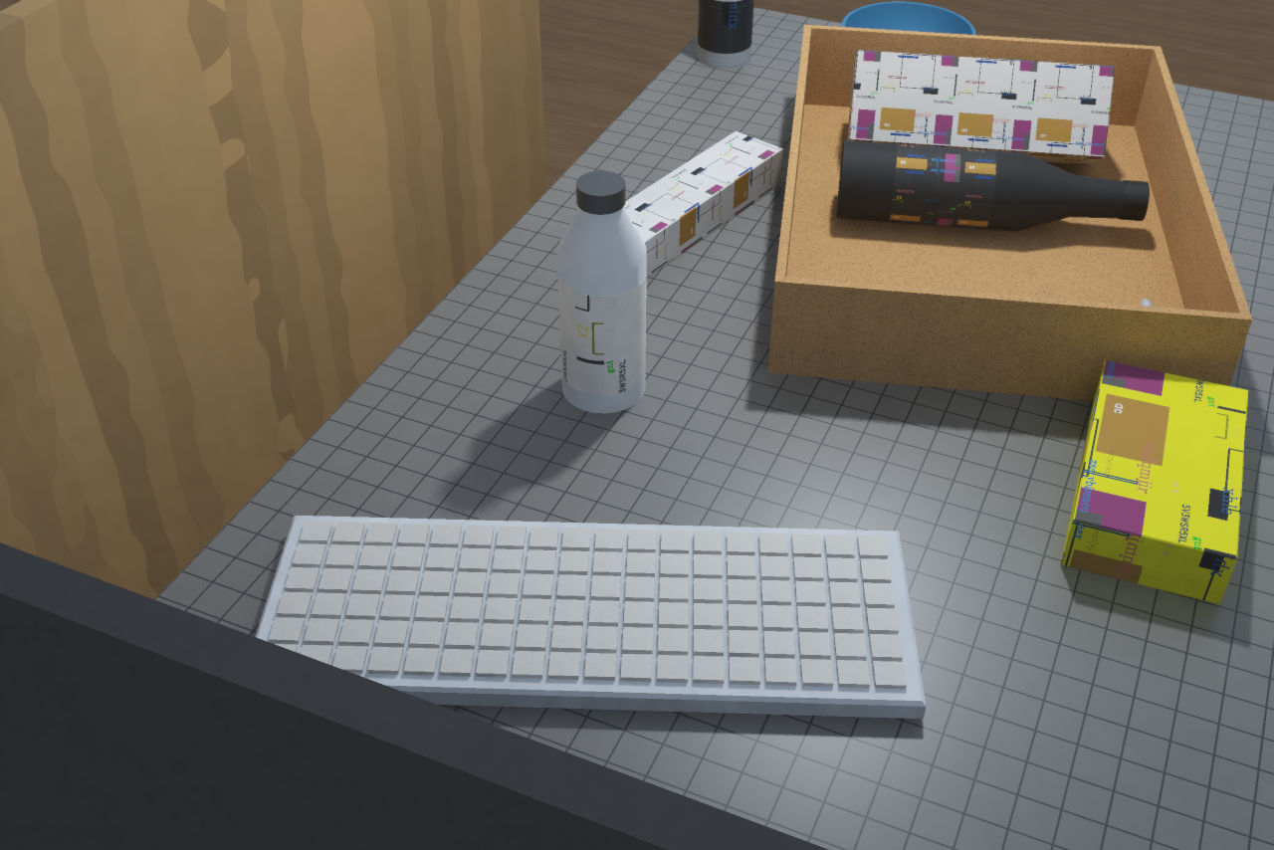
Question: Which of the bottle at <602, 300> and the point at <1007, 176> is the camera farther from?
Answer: the point at <1007, 176>

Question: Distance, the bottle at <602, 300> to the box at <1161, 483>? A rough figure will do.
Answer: 35 cm

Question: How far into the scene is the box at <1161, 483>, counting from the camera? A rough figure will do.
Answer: 82 cm

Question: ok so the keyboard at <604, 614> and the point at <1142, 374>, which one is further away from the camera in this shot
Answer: the point at <1142, 374>

